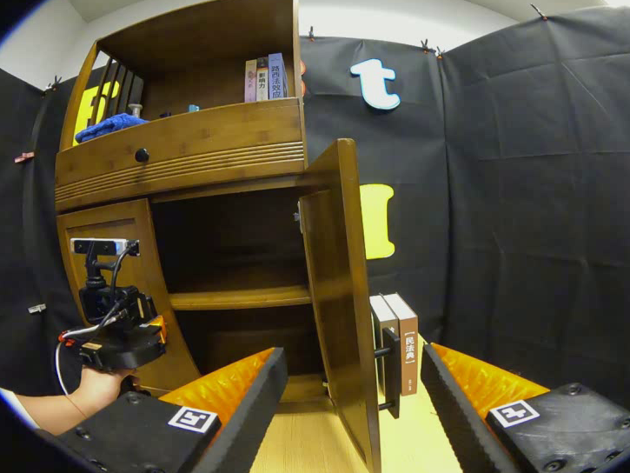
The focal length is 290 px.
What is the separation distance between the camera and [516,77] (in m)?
0.680

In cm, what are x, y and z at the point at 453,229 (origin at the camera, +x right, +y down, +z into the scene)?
(61.5, -3.3, 113.4)

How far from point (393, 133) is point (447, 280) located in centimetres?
79.9

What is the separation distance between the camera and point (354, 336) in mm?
189

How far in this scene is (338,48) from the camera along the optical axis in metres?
1.013

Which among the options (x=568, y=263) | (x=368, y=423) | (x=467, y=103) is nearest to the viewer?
(x=368, y=423)

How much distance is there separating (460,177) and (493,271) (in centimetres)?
47.9

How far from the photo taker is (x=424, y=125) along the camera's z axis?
1.090 meters

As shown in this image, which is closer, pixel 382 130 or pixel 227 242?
pixel 227 242

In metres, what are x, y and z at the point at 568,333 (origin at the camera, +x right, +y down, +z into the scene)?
(0.827, 0.391, 0.584)

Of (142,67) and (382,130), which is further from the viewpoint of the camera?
(382,130)

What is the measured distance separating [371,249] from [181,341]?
0.815 m

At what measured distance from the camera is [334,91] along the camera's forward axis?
3.356ft

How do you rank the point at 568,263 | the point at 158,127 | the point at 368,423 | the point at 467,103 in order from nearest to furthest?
1. the point at 368,423
2. the point at 158,127
3. the point at 568,263
4. the point at 467,103

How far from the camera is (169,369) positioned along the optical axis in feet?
1.592

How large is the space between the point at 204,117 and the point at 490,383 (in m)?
0.530

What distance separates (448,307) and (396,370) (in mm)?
1120

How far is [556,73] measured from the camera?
507 mm

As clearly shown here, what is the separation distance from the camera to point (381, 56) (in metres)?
1.038

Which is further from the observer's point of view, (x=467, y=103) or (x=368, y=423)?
(x=467, y=103)

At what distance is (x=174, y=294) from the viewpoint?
53.7 centimetres

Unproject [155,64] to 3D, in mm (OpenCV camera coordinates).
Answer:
(-569, -639, 657)

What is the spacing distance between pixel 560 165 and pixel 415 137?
63.7cm
